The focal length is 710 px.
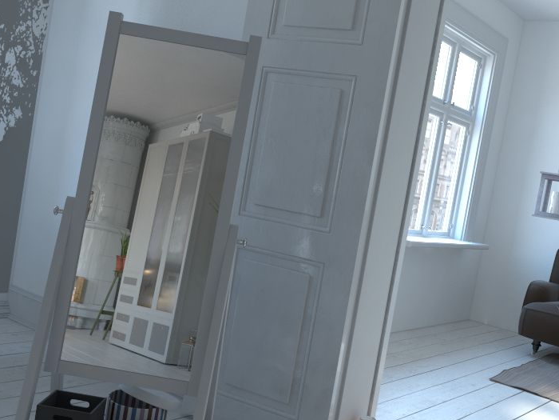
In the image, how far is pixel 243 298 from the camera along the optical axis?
2.87 m

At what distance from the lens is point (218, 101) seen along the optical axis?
2247 mm

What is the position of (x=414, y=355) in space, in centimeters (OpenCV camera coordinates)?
(92, 99, 477)

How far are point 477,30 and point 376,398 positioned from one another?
3.62 meters

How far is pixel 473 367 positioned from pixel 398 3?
291cm

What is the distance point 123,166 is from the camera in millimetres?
2251

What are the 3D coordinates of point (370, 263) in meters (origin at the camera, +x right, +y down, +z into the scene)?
(0.35, 0.21, 2.72)

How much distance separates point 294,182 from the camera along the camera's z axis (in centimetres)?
277

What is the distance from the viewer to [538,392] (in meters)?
4.27

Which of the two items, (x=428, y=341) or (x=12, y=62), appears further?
(x=428, y=341)

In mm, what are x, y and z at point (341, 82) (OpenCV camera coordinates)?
(236, -483, 2693)

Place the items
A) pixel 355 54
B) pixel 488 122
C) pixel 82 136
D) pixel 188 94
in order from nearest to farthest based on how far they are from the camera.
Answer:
pixel 188 94, pixel 355 54, pixel 82 136, pixel 488 122

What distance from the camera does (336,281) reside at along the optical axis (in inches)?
105

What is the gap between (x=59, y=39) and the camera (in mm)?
4022

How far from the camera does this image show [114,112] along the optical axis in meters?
2.26

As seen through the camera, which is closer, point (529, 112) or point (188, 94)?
point (188, 94)

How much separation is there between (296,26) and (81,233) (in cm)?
119

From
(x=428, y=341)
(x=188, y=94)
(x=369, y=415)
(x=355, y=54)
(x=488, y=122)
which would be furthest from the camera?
(x=488, y=122)

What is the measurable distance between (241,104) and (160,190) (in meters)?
0.37

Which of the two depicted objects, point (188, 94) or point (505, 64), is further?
point (505, 64)

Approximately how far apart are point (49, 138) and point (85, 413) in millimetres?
2248

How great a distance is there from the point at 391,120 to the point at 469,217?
11.8ft

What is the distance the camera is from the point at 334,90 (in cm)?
270
